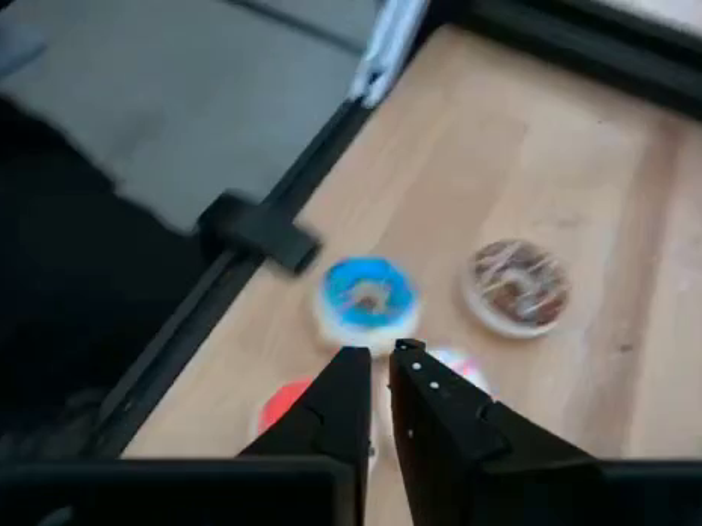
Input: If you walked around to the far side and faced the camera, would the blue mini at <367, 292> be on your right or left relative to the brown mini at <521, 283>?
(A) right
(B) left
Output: A
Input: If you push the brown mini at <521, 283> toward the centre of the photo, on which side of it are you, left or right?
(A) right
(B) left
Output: A
